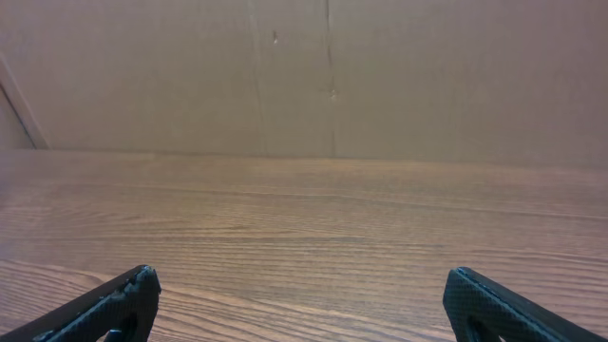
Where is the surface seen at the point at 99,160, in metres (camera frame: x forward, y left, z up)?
(0.740, 0.489, 0.023)

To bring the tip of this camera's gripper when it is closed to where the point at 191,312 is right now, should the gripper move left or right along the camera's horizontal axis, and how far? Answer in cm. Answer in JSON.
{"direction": "left", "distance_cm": 11.3}

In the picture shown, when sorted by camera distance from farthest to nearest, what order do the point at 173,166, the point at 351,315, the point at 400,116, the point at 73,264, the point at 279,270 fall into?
the point at 173,166, the point at 400,116, the point at 73,264, the point at 279,270, the point at 351,315

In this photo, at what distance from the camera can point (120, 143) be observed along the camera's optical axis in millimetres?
781

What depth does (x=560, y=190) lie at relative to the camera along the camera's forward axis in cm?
46.5

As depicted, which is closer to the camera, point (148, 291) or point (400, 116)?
point (148, 291)

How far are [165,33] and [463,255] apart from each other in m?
0.643

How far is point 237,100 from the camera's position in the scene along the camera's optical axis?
2.100ft

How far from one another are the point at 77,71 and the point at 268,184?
1.803ft

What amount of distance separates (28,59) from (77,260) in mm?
618

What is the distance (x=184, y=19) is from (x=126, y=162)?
351 mm

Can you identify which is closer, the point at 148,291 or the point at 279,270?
the point at 148,291

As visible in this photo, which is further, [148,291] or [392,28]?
[392,28]

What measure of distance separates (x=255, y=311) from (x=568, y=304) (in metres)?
0.300

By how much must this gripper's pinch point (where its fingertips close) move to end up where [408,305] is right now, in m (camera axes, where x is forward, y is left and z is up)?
(0.208, -0.106, -0.099)

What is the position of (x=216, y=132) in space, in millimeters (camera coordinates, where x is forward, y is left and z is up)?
(691, 191, 83)

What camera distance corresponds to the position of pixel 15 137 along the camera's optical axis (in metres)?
0.877

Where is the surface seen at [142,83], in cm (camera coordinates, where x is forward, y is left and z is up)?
(67.9, 35.3, 19.2)

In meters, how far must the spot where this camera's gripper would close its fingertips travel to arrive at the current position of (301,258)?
0.291

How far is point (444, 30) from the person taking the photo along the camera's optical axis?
1.615ft

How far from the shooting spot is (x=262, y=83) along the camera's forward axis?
60.9 centimetres

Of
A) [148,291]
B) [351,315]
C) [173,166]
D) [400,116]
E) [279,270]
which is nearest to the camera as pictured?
[148,291]

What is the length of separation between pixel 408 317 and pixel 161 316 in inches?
9.61

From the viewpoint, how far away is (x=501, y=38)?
0.477 metres

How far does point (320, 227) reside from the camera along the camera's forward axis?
1.410ft

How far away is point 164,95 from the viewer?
2.230ft

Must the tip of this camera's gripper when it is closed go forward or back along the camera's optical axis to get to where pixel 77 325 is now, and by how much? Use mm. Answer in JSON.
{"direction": "back", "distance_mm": 33}
